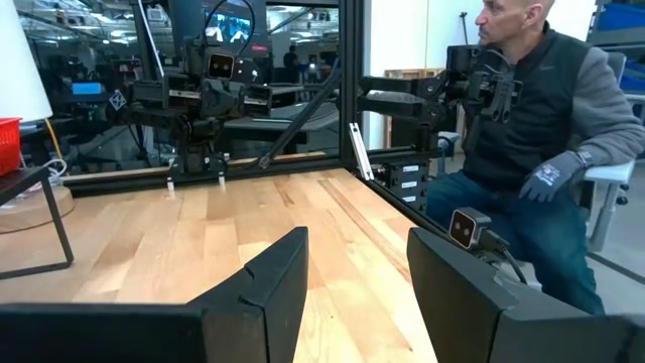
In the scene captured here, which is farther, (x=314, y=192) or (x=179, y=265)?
(x=314, y=192)

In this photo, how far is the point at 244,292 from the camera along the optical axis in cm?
6.3

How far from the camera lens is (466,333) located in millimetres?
70

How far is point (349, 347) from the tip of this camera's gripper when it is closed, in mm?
252

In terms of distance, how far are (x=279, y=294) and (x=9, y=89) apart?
2.441 feet

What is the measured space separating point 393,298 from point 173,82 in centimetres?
50.0

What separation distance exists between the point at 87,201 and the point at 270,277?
0.77 m

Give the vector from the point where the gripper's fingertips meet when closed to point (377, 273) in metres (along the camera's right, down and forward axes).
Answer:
(0.057, 0.096, 0.314)

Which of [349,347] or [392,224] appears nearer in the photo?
[349,347]

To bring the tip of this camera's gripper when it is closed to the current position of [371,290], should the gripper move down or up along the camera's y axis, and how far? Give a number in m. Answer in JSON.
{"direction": "down", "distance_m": 0.108}

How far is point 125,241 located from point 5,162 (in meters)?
0.18

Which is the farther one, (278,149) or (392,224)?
(278,149)

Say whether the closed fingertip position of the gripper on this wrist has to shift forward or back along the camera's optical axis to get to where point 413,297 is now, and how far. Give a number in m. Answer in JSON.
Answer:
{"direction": "forward", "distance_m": 0.272}

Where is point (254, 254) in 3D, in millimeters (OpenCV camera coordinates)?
(-102, 100, 470)

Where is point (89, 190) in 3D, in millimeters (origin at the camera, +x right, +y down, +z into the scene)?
(-513, 10, 701)

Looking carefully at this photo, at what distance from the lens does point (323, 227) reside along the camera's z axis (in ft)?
1.78

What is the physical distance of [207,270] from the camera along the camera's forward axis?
1.424ft

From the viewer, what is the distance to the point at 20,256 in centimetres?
47.3

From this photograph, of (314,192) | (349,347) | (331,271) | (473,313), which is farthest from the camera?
(314,192)

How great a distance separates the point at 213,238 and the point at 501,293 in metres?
0.50

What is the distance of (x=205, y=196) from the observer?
0.68 meters

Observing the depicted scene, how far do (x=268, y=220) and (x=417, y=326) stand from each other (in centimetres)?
31.5

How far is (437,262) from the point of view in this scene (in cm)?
8.3

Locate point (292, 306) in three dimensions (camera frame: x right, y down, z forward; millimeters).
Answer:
(-8, 30, 80)

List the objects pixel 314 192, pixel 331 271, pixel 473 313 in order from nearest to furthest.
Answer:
1. pixel 473 313
2. pixel 331 271
3. pixel 314 192

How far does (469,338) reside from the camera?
0.07m

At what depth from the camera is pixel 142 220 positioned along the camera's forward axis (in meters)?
0.58
